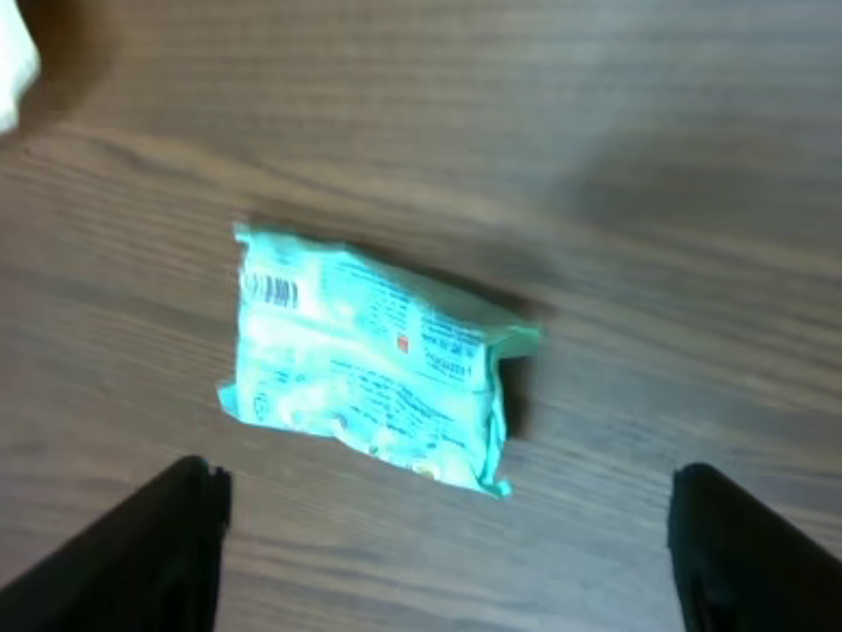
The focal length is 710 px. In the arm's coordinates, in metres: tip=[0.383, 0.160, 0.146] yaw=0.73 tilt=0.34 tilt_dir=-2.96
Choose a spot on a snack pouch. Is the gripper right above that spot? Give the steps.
Snack pouch: pixel (374, 346)
Going straight down, the gripper lands at: (597, 230)
Offset right in the picture ≈ -0.073 m
Offset up in the picture ≈ -0.042 m
Picture right, in the arm's axes = (cos(yaw), sin(yaw)) = (cos(0.73), sin(0.73)) = (0.745, 0.667)
Picture up, in the arm's axes = (-sin(yaw), cos(yaw)) = (-0.667, 0.745)
Move = offset right × picture right + offset up × picture up = -0.073 × (0.745, 0.667) + (-0.042) × (-0.667, 0.745) = (-0.026, -0.080) m
New position = tip + move = (0.383, 0.160) + (-0.026, -0.080) = (0.357, 0.080) m
Length of the move = √((-0.026)² + (-0.080)²) = 0.084 m
Lined up (within 0.02 m)? 0.084 ≥ 0.02, so no
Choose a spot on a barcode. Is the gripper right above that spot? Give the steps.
Barcode: pixel (274, 292)
Going straight down, the gripper lands at: (597, 230)
Offset right in the picture ≈ -0.115 m
Offset up in the picture ≈ -0.028 m
Picture right, in the arm's axes = (cos(yaw), sin(yaw)) = (cos(0.73), sin(0.73)) = (0.745, 0.667)
Picture up, in the arm's axes = (-sin(yaw), cos(yaw)) = (-0.667, 0.745)
Move = offset right × picture right + offset up × picture up = -0.115 × (0.745, 0.667) + (-0.028) × (-0.667, 0.745) = (-0.067, -0.098) m
New position = tip + move = (0.383, 0.160) + (-0.067, -0.098) = (0.316, 0.062) m
Length of the move = √((-0.067)² + (-0.098)²) = 0.119 m
Lined up (within 0.02 m)? 0.119 ≥ 0.02, so no
